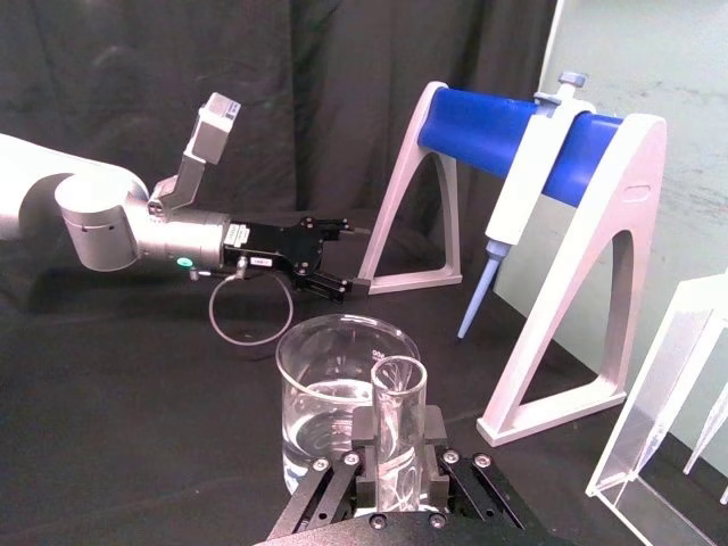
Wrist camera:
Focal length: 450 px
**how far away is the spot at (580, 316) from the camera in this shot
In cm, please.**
Roughly 89.8 centimeters

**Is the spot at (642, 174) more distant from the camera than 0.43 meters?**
No

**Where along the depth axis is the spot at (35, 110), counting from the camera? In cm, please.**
Roughly 72.6 centimeters

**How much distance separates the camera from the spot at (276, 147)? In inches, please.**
Roughly 33.9 inches

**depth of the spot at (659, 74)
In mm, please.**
Roughly 699 millimeters

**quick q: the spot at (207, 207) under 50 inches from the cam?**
Yes

